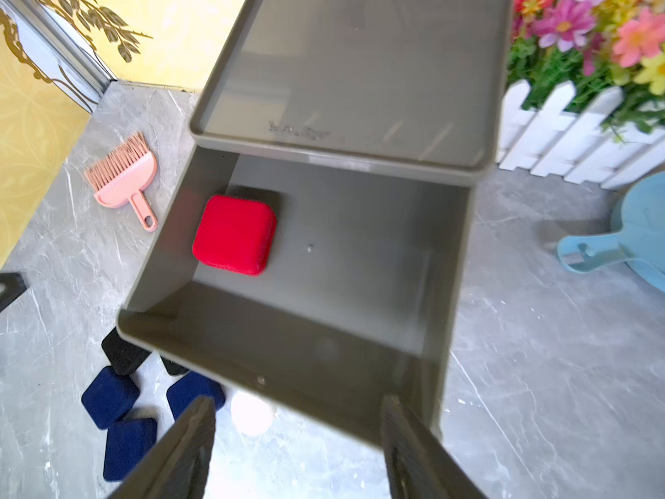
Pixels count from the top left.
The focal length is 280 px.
Operator: If someone slid the pulled-out dark grey plastic drawer @ (x=330, y=333) over to the red box @ (x=233, y=241), would it travel up or down in the frame?
Robot: up
Operator: Does the red box @ (x=233, y=241) have a width smaller than 8 centimetres?
Robot: yes
